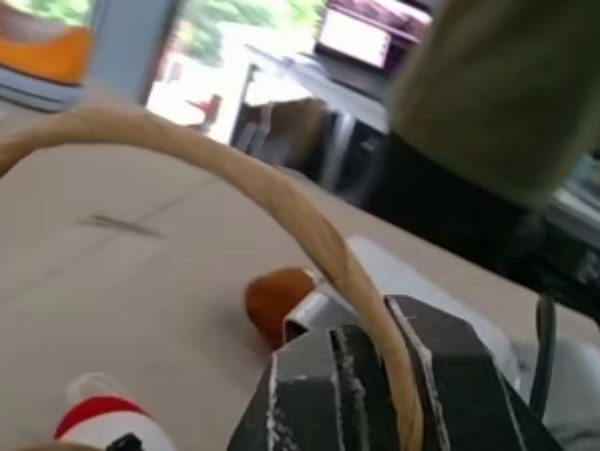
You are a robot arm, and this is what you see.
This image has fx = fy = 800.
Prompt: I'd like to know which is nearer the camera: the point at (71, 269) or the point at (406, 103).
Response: Pretty sure it's the point at (71, 269).

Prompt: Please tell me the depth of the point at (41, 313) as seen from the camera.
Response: Roughly 42.9 centimetres.

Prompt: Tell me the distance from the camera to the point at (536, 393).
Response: Close to 27.2 centimetres.

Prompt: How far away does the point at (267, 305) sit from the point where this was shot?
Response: The camera is 46.9 centimetres from the point at (267, 305).

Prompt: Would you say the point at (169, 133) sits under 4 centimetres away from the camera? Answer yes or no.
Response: no

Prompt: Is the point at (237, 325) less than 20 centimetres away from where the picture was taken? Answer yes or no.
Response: no

